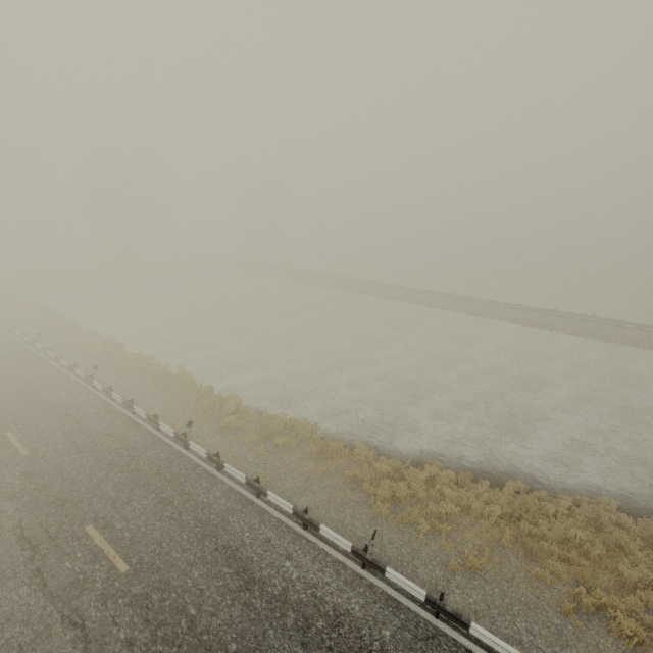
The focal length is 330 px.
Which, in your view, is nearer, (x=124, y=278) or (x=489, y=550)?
(x=489, y=550)

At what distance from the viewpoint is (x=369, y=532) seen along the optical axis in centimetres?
1010

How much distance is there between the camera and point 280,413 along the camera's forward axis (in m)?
16.4

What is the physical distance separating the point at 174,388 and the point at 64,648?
457 inches

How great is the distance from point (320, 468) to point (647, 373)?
24478mm

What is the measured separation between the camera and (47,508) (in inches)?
401

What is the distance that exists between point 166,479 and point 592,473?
16.5 meters

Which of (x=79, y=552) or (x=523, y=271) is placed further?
(x=523, y=271)

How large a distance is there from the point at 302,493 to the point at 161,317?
82.3 feet

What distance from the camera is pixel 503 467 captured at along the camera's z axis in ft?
43.7

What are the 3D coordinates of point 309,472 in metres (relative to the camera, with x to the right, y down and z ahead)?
(-0.63, 5.52, 12.31)

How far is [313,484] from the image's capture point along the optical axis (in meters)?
11.8

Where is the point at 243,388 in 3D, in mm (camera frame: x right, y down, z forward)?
(-4811, 3572, 18891)

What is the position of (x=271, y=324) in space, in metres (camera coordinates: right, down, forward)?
(-5.01, -0.14, 29.94)

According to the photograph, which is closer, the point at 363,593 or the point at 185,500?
the point at 363,593

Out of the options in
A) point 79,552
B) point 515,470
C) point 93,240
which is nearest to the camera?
point 79,552

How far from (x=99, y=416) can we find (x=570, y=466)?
67.5 feet

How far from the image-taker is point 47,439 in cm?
1319

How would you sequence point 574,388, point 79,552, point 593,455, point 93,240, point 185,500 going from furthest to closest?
point 93,240 > point 574,388 > point 593,455 > point 185,500 > point 79,552
